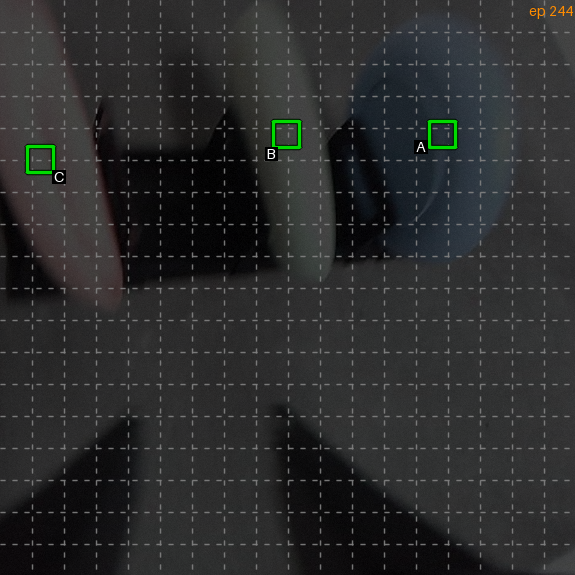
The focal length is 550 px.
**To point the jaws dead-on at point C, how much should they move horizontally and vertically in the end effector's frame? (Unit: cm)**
7.5 to the left, 4.0 up

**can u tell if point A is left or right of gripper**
right

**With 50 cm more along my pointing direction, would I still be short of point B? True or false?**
False

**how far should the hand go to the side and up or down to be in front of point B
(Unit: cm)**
4.5 to the right, 4.5 up

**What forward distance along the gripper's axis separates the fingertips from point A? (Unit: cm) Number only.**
30.8

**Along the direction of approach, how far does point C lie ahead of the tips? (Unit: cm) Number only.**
14.4

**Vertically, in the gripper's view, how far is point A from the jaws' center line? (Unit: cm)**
3.8 up

